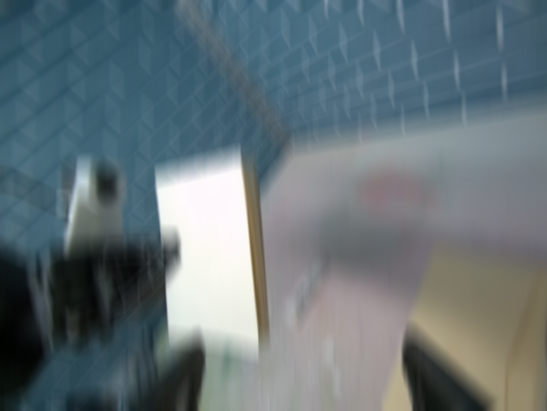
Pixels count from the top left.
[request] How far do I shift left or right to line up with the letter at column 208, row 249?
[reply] Maybe 0.071 meters to the left.
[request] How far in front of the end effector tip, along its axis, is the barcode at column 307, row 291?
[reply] 0.228 meters.
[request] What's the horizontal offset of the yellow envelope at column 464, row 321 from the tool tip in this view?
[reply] Approximately 0.184 meters to the right.
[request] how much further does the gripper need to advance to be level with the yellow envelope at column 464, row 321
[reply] 0.116 meters in the pointing direction.
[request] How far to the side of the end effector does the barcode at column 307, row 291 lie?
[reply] Should be 0.015 meters to the right.
